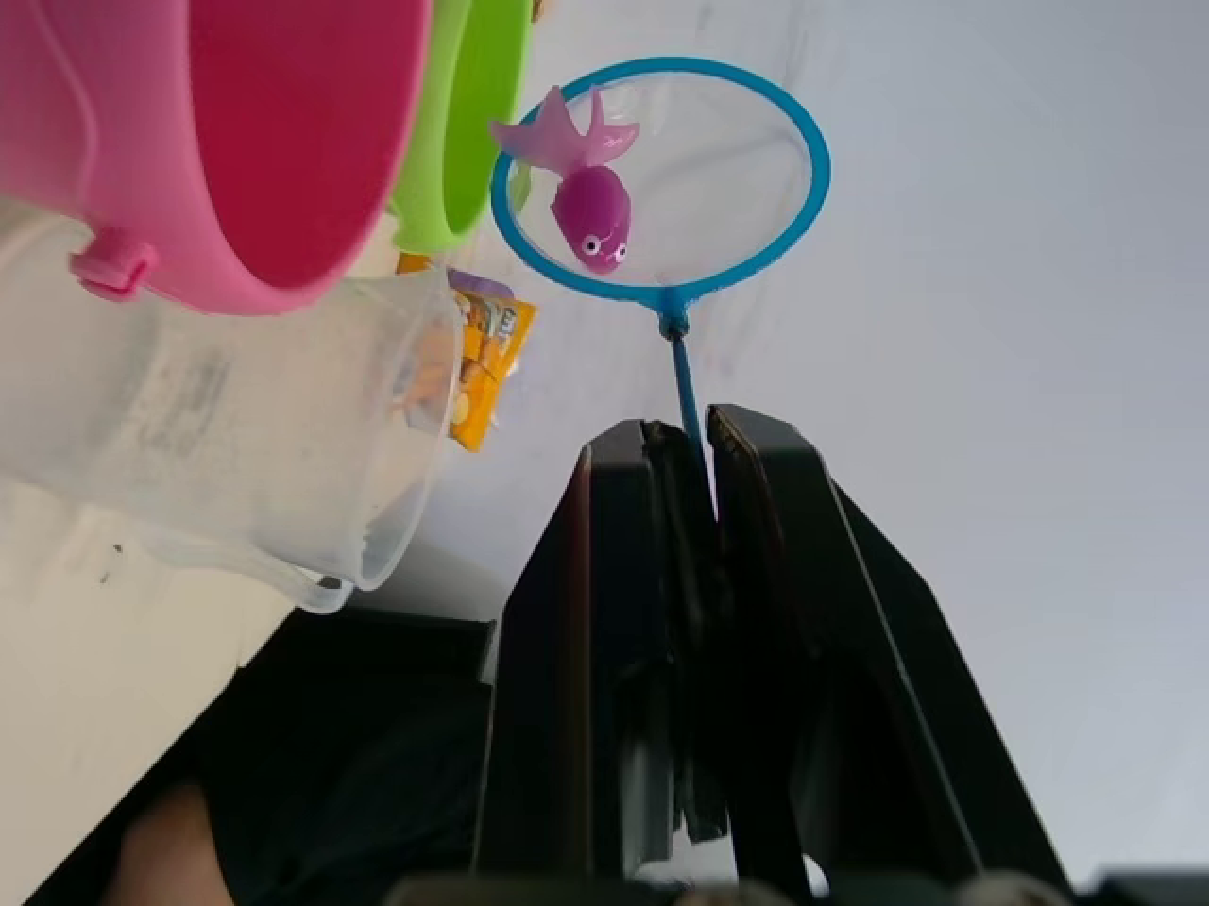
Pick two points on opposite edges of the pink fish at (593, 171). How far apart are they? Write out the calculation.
Real size ≈ 3.1 cm
Endpoints: (544, 100), (630, 224)
Apparent size = √((630 − 544)² + (224 − 100)²) = 151 px
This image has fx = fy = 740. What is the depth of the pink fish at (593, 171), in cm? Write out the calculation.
Depth = focal length × real size / apparent size = 740 × 3.1 / 151 = 15.2 cm
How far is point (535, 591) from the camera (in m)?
0.067
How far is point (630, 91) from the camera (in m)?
0.161
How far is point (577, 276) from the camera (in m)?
0.166
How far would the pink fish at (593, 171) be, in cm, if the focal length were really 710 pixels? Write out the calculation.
Depth = focal length × real size / apparent size = 710 × 3.1 / 151 = 14.6 cm
